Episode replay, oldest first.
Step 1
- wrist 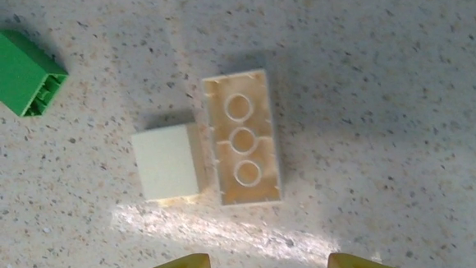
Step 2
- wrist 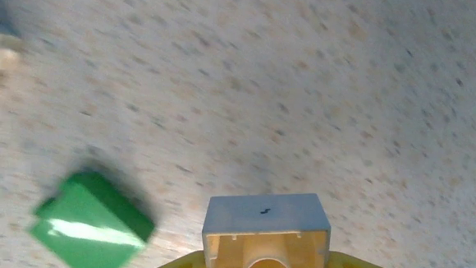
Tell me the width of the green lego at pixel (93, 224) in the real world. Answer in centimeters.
3.9 cm

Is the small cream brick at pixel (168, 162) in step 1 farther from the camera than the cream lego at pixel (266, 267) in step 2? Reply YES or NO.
YES

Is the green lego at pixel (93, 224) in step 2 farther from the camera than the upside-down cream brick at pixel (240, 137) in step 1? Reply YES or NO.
NO

